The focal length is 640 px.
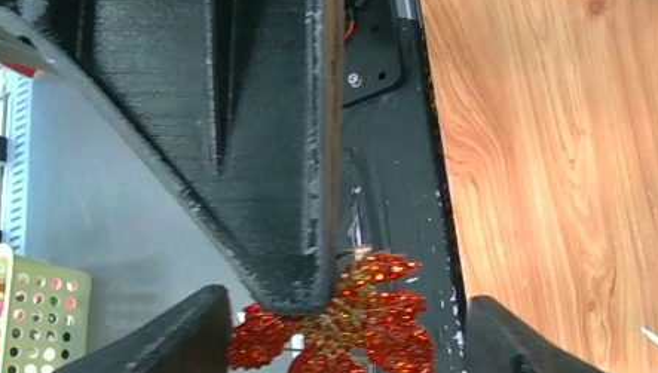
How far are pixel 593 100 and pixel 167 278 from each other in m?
0.364

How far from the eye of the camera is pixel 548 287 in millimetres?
363

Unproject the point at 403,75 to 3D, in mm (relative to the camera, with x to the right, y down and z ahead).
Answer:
(53, -79, 455)

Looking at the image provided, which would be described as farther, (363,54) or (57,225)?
(57,225)

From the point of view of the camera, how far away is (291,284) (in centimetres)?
12.9

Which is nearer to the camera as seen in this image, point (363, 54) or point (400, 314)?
point (400, 314)

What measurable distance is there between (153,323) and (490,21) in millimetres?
369

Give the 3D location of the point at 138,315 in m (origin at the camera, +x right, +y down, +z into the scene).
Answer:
(-0.163, 0.112, 0.555)

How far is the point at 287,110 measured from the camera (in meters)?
0.136

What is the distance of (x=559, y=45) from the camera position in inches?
15.69

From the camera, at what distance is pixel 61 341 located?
558 millimetres

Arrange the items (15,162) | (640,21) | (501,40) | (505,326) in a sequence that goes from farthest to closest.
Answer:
(15,162) > (501,40) > (640,21) > (505,326)

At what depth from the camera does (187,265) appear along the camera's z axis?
0.535m

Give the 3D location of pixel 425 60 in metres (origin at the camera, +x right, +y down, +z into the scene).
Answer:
(0.070, -0.090, 0.461)

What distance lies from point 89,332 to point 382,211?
31.2cm

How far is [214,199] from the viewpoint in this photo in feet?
0.440

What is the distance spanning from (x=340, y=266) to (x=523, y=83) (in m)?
0.307

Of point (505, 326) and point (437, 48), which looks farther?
point (437, 48)

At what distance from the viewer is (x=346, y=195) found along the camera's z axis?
0.458 metres

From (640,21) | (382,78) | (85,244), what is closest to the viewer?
(640,21)

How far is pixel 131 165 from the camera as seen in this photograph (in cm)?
61.0

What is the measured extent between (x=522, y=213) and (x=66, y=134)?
498mm

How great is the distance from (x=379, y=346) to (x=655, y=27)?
32.0cm
